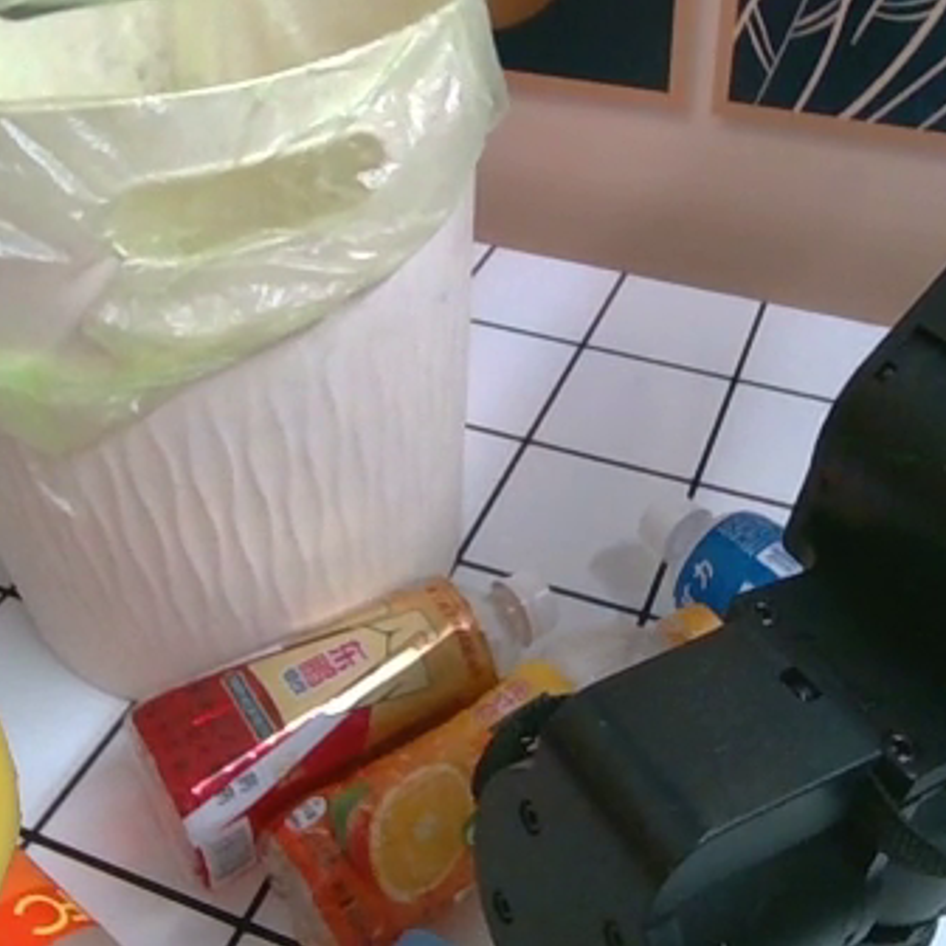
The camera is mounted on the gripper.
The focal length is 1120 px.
With the bin seen at (x=128, y=139) as the reference, the orange pack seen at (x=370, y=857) lies to the right in the picture.
best vertical move in the frame to get closer to the orange pack: down
Along the image's vertical axis, the bin seen at (x=128, y=139) is displaced from the orange pack in this direction: up.
